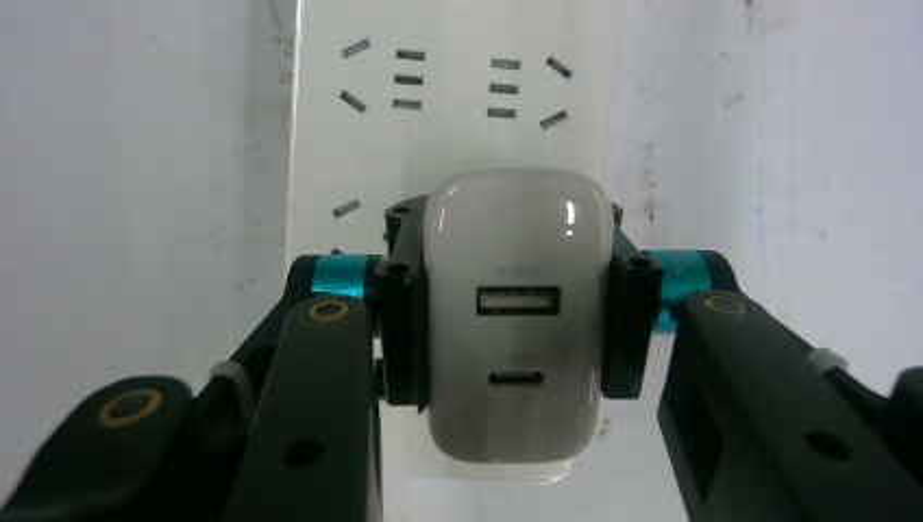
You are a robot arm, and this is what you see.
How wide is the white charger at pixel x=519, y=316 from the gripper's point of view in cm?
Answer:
3.3 cm
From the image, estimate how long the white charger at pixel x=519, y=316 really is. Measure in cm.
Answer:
5.9 cm
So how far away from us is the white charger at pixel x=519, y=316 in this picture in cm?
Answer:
9.1 cm
